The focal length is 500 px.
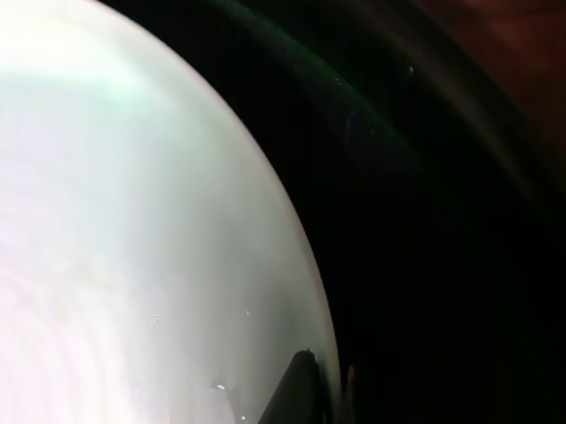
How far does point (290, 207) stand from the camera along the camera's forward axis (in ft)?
0.34

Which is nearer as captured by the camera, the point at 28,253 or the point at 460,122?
the point at 460,122

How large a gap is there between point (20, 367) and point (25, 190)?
41 mm

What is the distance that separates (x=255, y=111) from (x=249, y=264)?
0.106 ft

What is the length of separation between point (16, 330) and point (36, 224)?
0.98 inches

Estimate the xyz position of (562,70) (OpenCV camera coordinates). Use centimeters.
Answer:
(5.6, -2.8, 9.5)

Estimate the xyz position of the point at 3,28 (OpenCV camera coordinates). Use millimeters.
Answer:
(-62, -41, 115)

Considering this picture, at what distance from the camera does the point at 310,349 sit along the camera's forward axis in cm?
10.2

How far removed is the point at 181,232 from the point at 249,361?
31 mm

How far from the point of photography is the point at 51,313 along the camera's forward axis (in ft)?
0.39

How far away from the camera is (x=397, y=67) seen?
0.323 feet

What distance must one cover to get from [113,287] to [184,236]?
2.0 centimetres

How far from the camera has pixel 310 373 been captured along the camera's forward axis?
0.08 m

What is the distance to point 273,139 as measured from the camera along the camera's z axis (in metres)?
0.11

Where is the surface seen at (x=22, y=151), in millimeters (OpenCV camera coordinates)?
(-59, -14, 118)

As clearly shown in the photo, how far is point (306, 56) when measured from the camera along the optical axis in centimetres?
10.3

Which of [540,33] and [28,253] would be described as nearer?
[540,33]

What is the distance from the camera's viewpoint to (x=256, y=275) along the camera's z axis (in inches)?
4.21

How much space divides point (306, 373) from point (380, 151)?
4.6cm

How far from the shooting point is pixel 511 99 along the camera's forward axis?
0.315 ft
